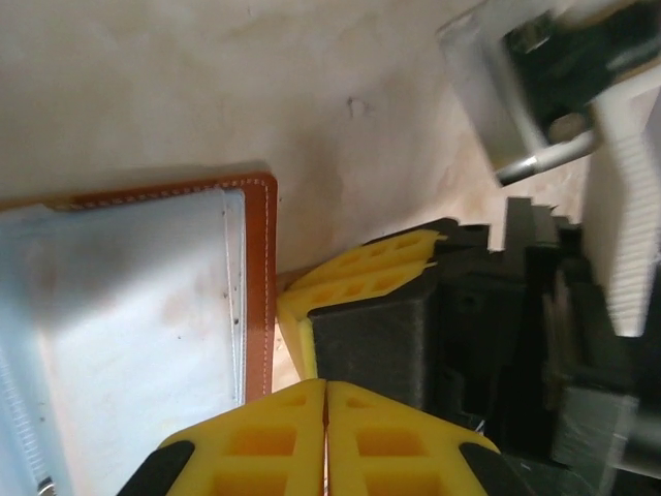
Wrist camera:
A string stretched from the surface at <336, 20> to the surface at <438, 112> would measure 2.8 inches.
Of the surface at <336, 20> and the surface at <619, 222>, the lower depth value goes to the surface at <619, 222>.
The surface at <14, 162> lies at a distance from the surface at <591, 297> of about 5.1 inches.
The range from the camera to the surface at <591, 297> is 3.5 inches.
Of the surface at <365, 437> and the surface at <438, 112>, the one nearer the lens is the surface at <365, 437>.
